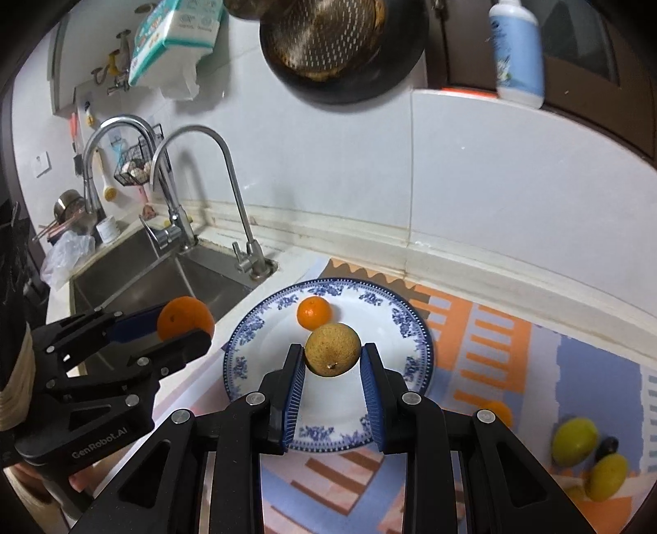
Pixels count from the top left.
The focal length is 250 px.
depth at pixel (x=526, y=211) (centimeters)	22
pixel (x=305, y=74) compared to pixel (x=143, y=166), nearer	pixel (x=305, y=74)
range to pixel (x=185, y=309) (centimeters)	14
